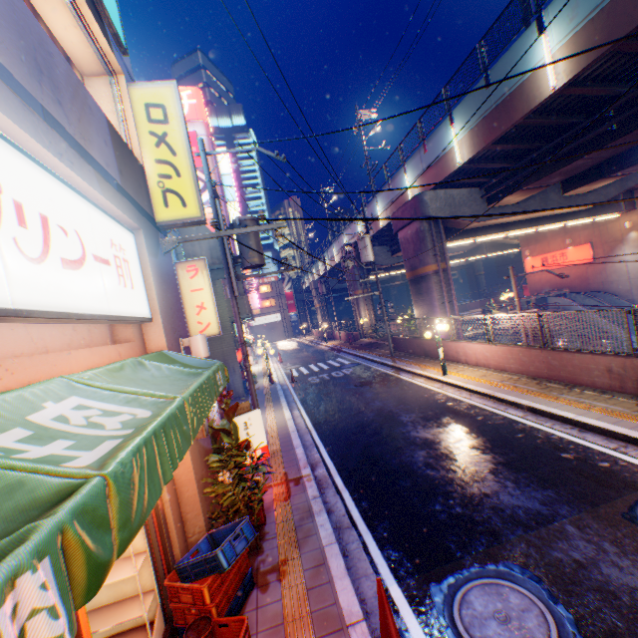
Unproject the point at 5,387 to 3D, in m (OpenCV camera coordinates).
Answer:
(-2.03, 0.44, 2.07)

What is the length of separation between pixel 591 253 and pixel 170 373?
33.5 m

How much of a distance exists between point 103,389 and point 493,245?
41.5 m

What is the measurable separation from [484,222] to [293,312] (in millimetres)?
50307

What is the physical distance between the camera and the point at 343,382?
55.4 feet

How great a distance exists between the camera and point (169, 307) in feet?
17.6

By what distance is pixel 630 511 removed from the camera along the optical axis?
15.7ft

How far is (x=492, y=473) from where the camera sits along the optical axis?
6.43 m

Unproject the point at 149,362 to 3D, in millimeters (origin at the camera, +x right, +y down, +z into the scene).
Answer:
(-1905, 486, 3576)

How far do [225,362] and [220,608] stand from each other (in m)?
14.1

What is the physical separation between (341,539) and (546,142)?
18217 mm

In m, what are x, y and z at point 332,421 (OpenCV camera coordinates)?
(0.48, 3.62, 11.31)

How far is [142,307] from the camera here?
4.39 metres

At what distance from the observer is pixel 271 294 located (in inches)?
2530

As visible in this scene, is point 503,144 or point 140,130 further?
point 503,144

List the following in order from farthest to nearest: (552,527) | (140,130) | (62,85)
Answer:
(140,130)
(552,527)
(62,85)

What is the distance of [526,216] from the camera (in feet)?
66.3

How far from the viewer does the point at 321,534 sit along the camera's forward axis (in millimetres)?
5332

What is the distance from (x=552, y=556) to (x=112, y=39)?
10223mm

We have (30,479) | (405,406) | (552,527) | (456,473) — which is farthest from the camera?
(405,406)

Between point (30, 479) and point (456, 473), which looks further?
point (456, 473)

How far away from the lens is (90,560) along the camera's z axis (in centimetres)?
98
